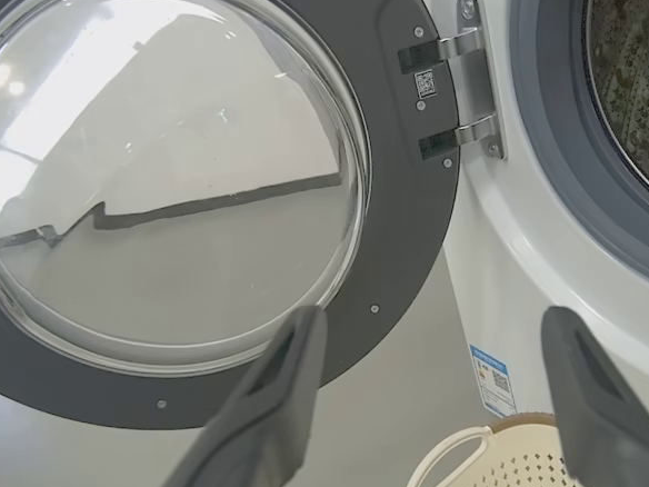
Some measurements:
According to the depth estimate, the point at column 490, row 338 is 57.8 cm from the camera.
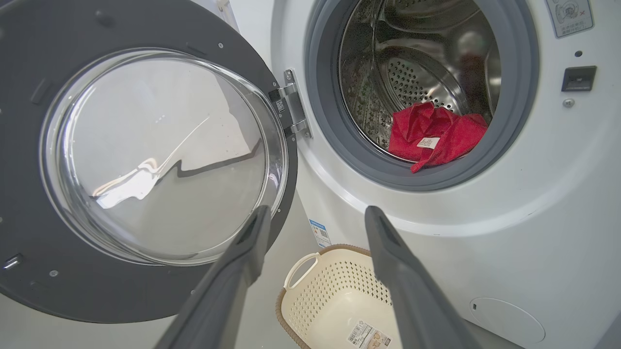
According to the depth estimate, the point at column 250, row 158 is 43.0 cm from the camera.
